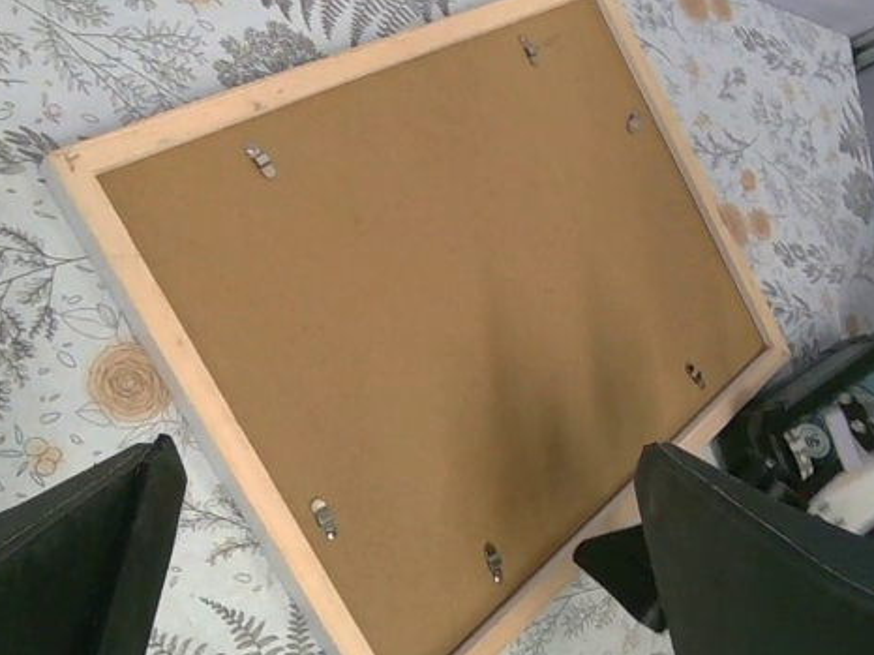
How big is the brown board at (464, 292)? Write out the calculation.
Actual span: about 30.4 cm
Edges: (343, 85), (593, 513)
Span in pixels = sqrt((593 - 343)^2 + (513 - 85)^2) = 496 px
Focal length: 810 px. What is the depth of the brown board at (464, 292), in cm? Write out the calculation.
Distance from the camera = focal length * actual span / span in pixels = 810 * 30.4 / 496 = 49.6 cm
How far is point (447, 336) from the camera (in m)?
0.48
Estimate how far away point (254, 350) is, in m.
0.41
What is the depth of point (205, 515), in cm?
39.2
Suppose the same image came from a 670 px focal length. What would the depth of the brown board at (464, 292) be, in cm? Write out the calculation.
Distance from the camera = focal length * actual span / span in pixels = 670 * 30.4 / 496 = 41.1 cm
